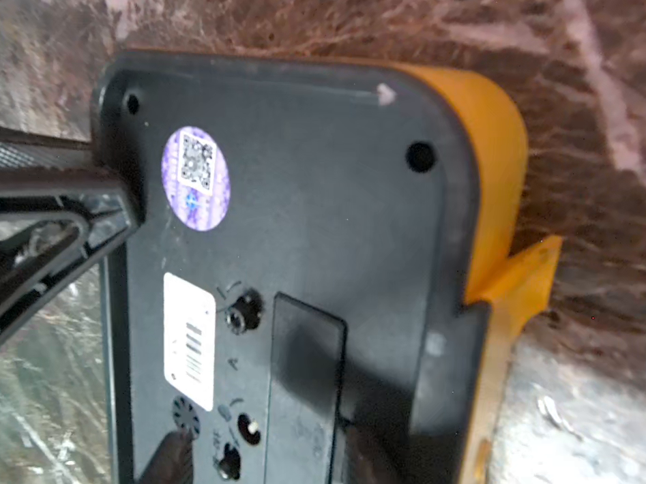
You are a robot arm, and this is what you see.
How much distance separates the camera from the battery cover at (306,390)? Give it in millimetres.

It's 102 millimetres away.

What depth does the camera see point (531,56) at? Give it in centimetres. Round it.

I'd say 10 centimetres.

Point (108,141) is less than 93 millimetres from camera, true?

no

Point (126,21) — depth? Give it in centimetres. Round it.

Somewhere near 15 centimetres.

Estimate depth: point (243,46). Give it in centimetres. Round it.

The depth is 13 centimetres.

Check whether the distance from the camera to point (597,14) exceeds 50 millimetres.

yes

